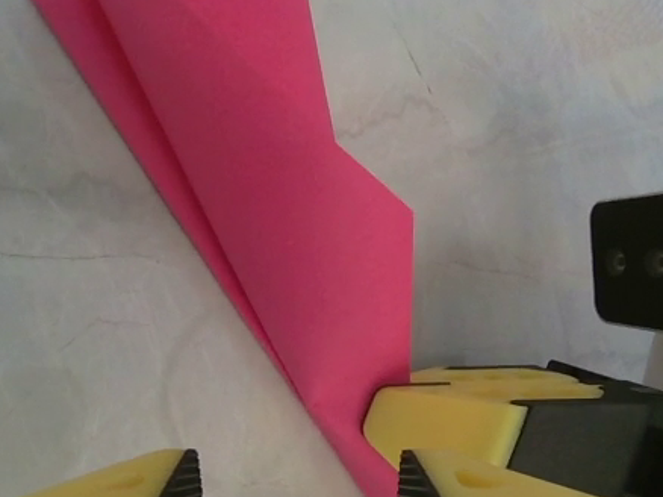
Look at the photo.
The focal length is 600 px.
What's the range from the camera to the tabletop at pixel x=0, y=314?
Roughly 11.6cm.
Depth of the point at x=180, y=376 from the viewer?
14.3cm or so.
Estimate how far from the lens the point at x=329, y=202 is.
Close to 15.5cm.
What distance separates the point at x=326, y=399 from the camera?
16.4cm or so.
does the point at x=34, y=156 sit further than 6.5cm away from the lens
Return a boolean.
true
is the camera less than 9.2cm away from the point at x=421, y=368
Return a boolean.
false
